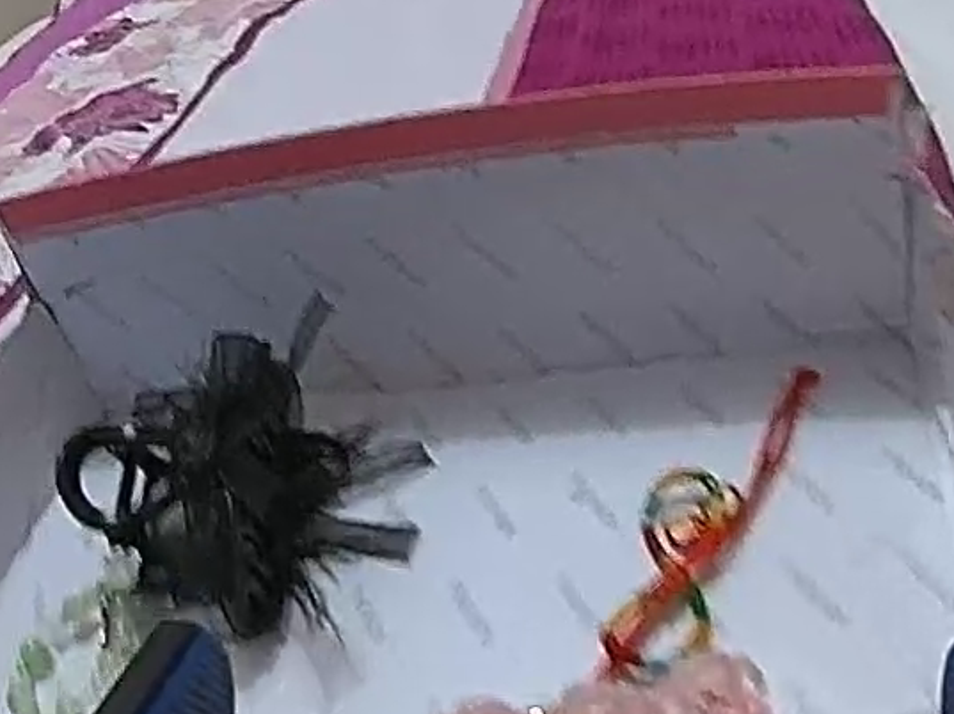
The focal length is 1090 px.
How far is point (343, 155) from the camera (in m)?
0.281
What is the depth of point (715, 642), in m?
0.225
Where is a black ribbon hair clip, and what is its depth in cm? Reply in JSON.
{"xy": [228, 489], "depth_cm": 25.2}
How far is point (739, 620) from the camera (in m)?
0.229
